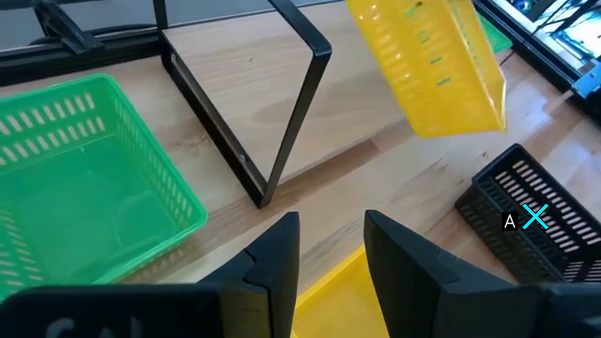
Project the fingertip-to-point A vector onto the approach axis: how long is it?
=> 233 millimeters
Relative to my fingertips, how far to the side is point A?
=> 274 millimeters to the right
